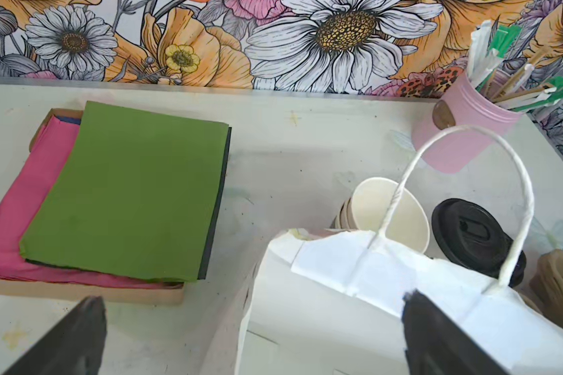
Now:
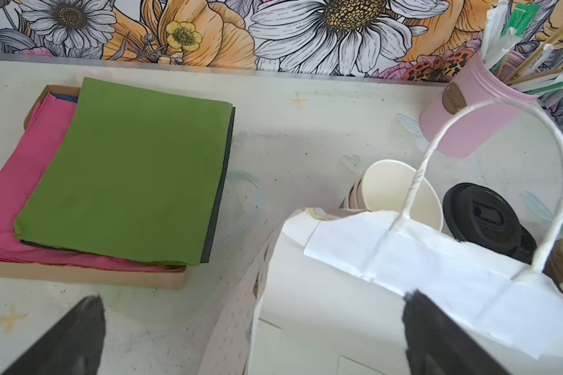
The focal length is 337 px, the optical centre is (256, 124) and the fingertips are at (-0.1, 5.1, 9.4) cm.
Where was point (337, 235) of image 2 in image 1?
[320, 253]
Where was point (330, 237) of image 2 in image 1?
[314, 255]
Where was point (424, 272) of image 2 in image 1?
[402, 286]
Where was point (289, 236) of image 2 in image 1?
[277, 254]
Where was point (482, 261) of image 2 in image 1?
[454, 276]
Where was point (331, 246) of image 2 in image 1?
[316, 263]
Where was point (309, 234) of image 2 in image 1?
[295, 252]
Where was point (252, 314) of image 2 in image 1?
[240, 326]
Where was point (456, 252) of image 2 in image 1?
[430, 268]
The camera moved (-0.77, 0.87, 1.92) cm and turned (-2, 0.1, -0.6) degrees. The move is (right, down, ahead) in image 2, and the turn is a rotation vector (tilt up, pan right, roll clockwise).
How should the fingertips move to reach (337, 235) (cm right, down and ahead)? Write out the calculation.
In image 1: (320, 253)
Lens distortion: small
With the camera's turn undone = (320, 253) rotated by (2, -0.1, 0.6) degrees = (317, 240)
Parallax in x = 317 - 337 = -20 px
Pixels from centre = 317 - 256 = 61 px
Depth = (focal length · move right - pixels from centre · move ahead) / parallax = (337 · (-0.77) - 61 · 1.92) / (-20) = (-259.49 - 117.12) / (-20) = -376.61 / (-20) = 18.8 cm
Right of the camera ≈ 4.6 cm
Down from the camera ≈ 5.8 cm
From the fingertips = (right, down, depth) - fingertips = (4.6, 5.8, 18.8) - (-0.1, 5.1, 9.4) = (4.7, 0.7, 9.4) cm
Between the fingers? no
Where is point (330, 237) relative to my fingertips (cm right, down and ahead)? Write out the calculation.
In image 1: (314, 255)
Lens distortion: small
With the camera's turn undone = (314, 255) rotated by (2, -0.1, 0.6) degrees = (311, 242)
Parallax in x = 311 - 330 = -19 px
Pixels from centre = 311 - 256 = 55 px
Depth = (focal length · move right - pixels from centre · move ahead) / parallax = (337 · (-0.77) - 55 · 1.92) / (-19) = (-259.49 - 105.6) / (-19) = -365.09 / (-19) = 19.2 cm
Right of the camera ≈ 4.2 cm
Down from the camera ≈ 6.0 cm
From the fingertips = (right, down, depth) - fingertips = (4.2, 6.0, 19.2) - (-0.1, 5.1, 9.4) = (4.3, 0.9, 9.8) cm
Between the fingers? no
